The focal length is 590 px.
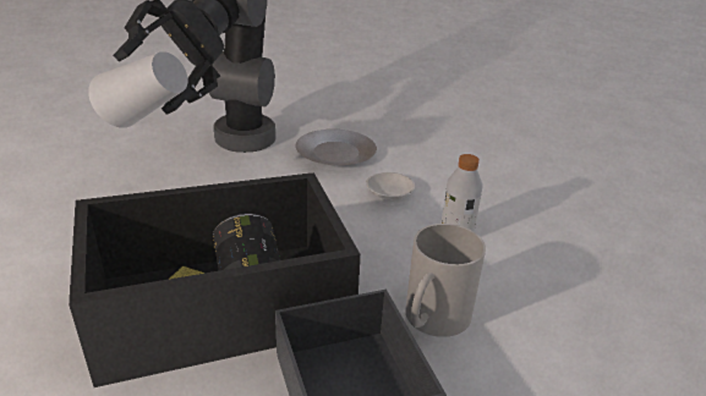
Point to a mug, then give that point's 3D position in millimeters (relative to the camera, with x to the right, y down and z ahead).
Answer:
(444, 280), at (109, 98, 692)

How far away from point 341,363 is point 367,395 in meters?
0.055

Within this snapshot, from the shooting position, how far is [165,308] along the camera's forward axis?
2.083ft

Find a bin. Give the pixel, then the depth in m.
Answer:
[356,378], 0.674 m

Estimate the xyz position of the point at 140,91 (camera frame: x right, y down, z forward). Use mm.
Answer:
(-267, -134, 779)

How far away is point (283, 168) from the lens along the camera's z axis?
1100 mm

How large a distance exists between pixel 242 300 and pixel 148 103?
0.304 m

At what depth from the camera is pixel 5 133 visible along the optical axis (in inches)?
45.73

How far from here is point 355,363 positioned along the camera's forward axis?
69.3 centimetres

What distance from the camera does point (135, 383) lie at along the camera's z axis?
665 mm

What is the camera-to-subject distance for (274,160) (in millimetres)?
1122

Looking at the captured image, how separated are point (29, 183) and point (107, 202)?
342 mm

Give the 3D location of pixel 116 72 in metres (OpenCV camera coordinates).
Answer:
(-0.301, -0.160, 0.797)

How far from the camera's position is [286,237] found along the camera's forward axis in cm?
87.0

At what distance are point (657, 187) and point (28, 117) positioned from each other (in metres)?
1.234

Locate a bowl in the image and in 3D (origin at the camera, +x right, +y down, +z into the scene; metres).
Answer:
(390,185), at (0.068, -0.023, 1.056)

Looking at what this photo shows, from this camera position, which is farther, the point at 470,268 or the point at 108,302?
the point at 470,268

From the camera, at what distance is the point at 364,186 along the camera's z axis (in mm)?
1056

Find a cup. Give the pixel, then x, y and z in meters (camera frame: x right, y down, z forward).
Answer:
[137,88], at (-0.269, -0.137, 0.779)
